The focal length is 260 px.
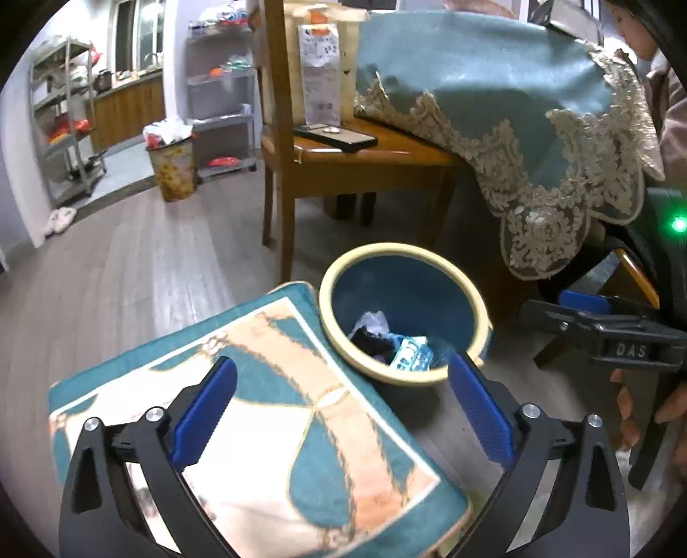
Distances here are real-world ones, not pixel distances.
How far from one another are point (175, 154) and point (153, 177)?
60.0 centimetres

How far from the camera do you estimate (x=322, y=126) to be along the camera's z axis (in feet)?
1.502

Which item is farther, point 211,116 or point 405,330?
point 211,116

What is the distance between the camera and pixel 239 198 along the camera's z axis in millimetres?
1064

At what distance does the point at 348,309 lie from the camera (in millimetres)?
477

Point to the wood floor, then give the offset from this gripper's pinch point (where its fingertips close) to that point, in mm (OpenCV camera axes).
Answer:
(142, 275), offset (-679, -63, 569)

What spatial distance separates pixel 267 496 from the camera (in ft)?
0.675

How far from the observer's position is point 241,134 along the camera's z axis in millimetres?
1220

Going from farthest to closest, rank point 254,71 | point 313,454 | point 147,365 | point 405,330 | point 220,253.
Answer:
point 254,71
point 220,253
point 405,330
point 147,365
point 313,454

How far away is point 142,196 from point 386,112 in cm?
132.5

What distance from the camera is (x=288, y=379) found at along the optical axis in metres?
0.310

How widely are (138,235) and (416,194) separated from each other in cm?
130.5

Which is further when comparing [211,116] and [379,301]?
[211,116]

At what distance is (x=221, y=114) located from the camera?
41.33 inches

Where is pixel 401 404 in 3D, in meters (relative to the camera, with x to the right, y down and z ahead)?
(0.123, 0.262, 0.520)

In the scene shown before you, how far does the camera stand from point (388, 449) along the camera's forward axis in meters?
0.255

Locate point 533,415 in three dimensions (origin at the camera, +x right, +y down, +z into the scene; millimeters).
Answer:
(62, 43, 62)

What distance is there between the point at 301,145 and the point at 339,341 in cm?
31.7
